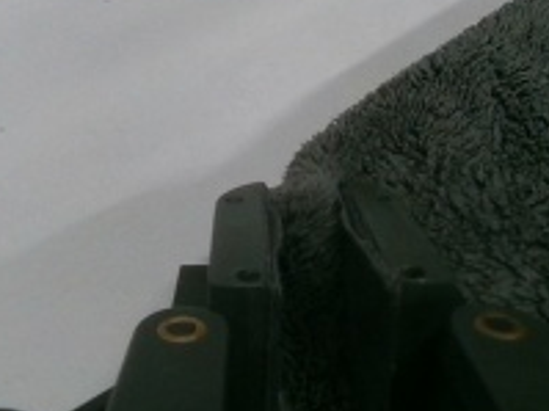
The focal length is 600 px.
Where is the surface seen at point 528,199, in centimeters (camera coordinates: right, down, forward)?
(4.1, -0.1, 9.8)

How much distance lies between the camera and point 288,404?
0.09 metres

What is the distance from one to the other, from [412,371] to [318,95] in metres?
0.08

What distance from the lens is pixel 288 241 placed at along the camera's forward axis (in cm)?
9.1

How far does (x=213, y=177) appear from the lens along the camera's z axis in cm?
12.4

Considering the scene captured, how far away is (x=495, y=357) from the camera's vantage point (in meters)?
0.06

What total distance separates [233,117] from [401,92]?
0.04 metres

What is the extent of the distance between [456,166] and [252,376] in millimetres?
49

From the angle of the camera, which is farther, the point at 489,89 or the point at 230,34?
the point at 230,34

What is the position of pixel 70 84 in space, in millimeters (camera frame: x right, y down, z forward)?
(-44, -26, 126)

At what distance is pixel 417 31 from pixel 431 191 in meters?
0.07

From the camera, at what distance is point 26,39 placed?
0.13 meters

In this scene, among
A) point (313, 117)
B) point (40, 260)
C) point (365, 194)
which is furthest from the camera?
point (313, 117)

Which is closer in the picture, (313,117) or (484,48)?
(484,48)

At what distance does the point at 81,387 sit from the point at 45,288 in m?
0.02

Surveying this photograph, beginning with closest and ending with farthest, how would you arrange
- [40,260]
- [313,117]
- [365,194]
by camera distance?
[365,194], [40,260], [313,117]

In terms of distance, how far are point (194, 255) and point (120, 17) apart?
0.06 metres

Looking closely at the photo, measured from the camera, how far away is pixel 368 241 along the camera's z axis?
0.266 ft

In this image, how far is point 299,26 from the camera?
0.473ft

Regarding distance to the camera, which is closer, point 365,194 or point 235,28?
point 365,194

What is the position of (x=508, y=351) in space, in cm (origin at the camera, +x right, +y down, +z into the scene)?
(2.4, 1.5, 6.2)

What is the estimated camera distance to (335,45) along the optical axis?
0.14 meters

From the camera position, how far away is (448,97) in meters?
0.10
